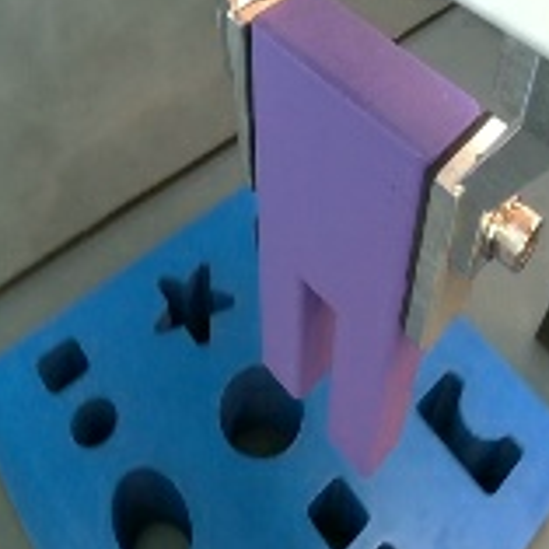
Operator: Of pixel (400, 239) and pixel (127, 26), which one is farther from the camera?
Robot: pixel (127, 26)
Operator: Estimate how far from the lens pixel (540, 354) is. Report lengths in mm. Number only.
Robot: 356
Operator: Looking at this photo, what's the depth of pixel (159, 92)? Report lengths in mm. Number only.
Robot: 423
Operator: For this image, determine the depth of pixel (71, 298). Report lengths in mm. Number only.
Robot: 374
Operator: Along the viewing direction, how far away is pixel (309, 141)? Report lengths in mm. Number only.
Robot: 134
Operator: Determine whether pixel (344, 267) is located at a distance greater than 190mm from the camera. Yes or no?
Robot: No.
